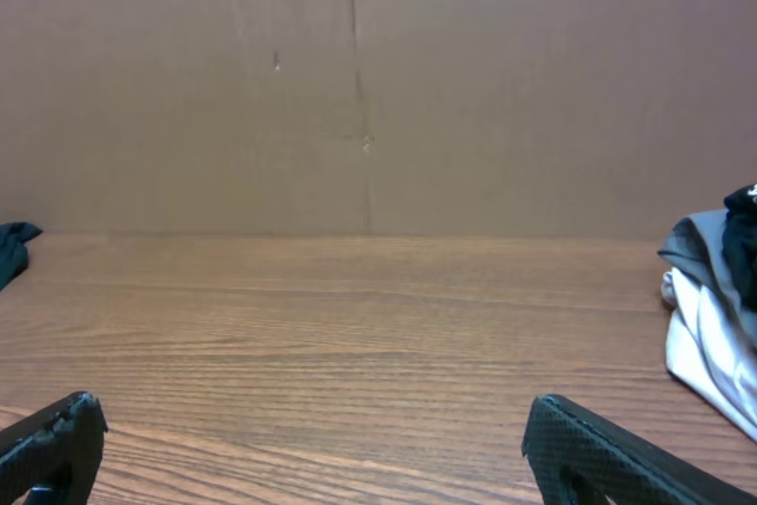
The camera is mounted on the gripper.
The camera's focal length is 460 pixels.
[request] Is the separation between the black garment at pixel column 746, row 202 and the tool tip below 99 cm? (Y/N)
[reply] Y
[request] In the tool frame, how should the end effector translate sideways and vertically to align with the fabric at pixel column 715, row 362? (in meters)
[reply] To center the fabric at pixel column 715, row 362 on the tool axis, the gripper moves 0.281 m to the right and 0.132 m down.
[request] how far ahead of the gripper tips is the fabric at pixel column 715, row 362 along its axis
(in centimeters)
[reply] Counting only the direction the gripper points, the fabric at pixel column 715, row 362 is ahead of the jaw tips by 18.6 cm.
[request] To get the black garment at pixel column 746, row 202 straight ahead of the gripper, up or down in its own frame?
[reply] For pointing at the black garment at pixel column 746, row 202, the required vertical shift in the gripper frame is down.
